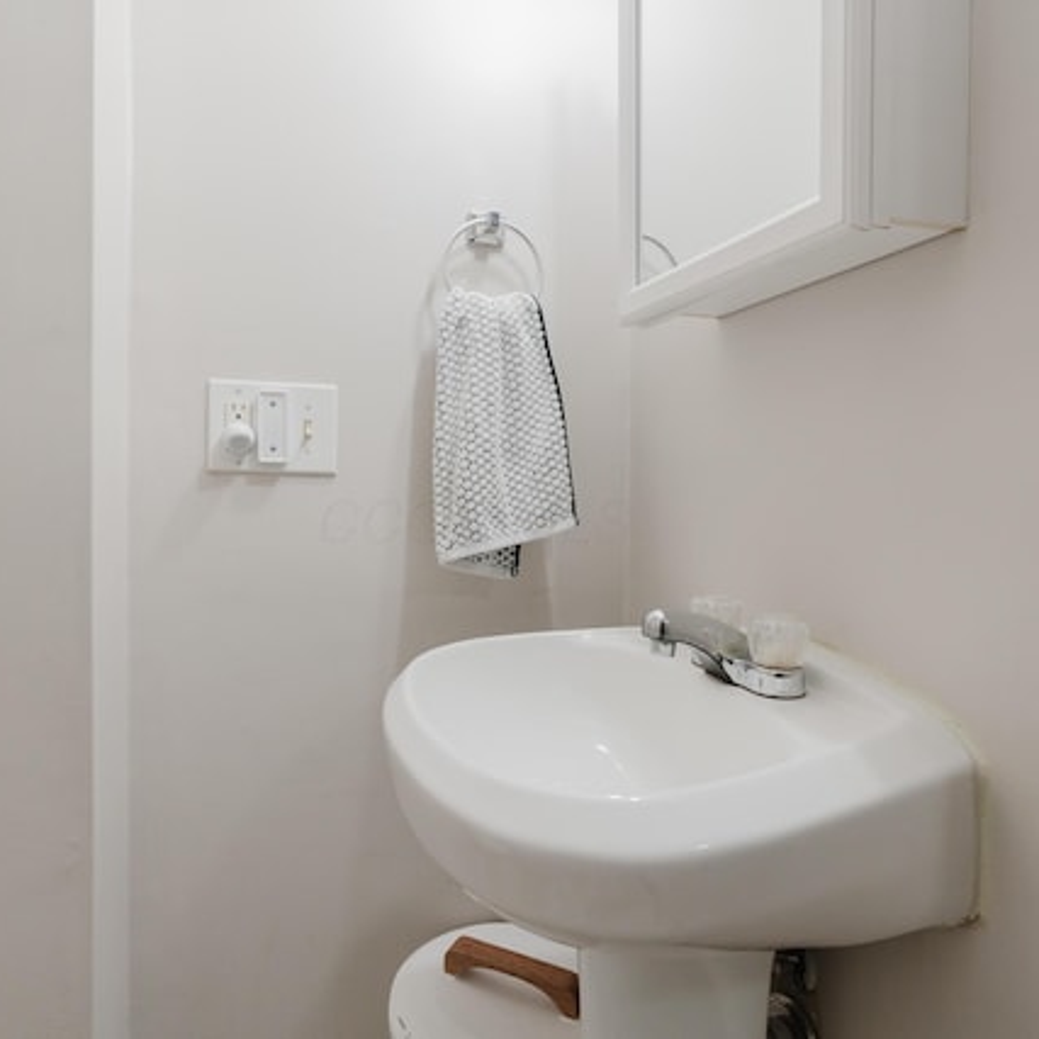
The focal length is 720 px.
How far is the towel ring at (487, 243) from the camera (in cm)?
115.5
